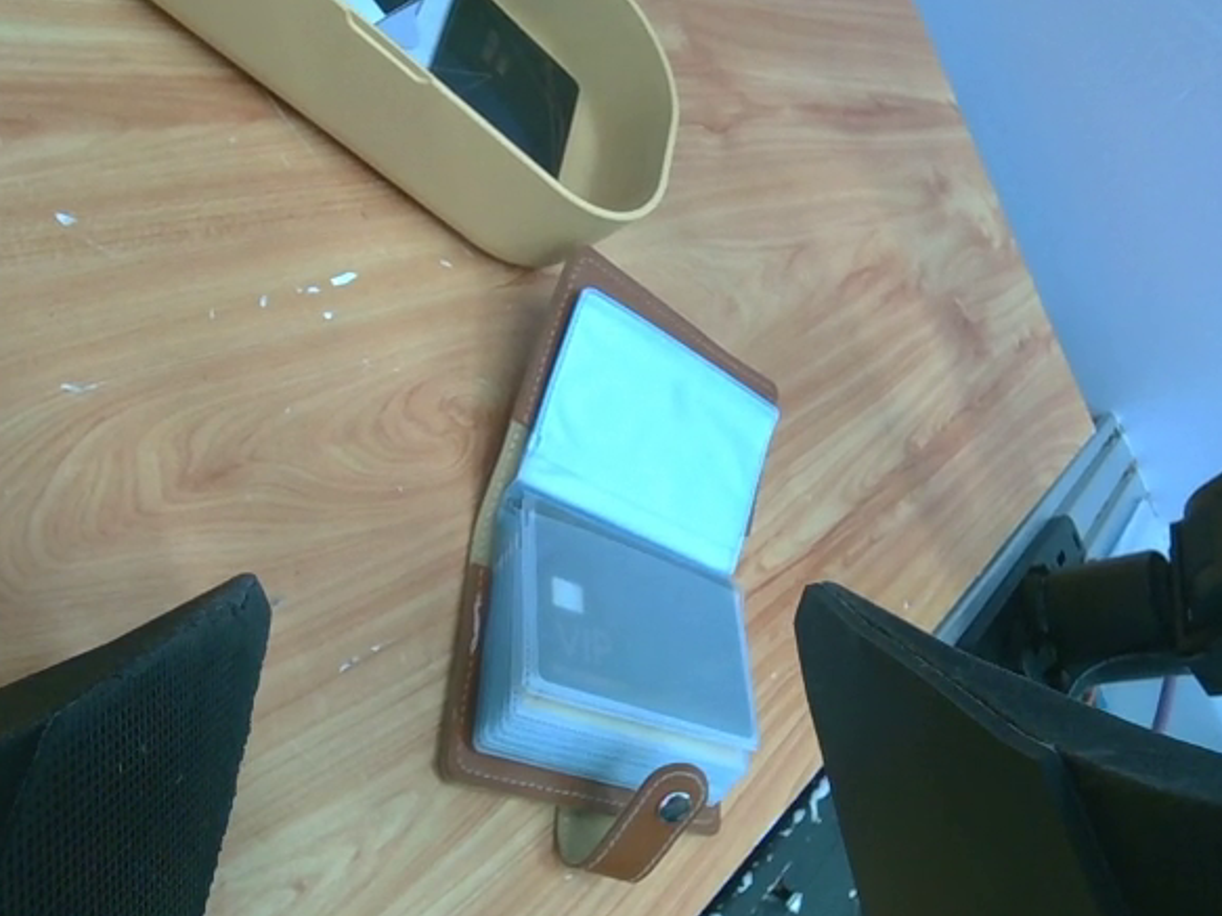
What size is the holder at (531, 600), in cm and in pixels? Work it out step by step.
Real size ≈ 16.3 cm
Edge pixels: (574, 863), (677, 316)
Size in the image = √((677 - 574)² + (863 - 316)²) = 557 px
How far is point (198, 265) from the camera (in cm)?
21.9
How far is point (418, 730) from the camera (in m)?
0.225
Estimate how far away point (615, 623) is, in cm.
25.2
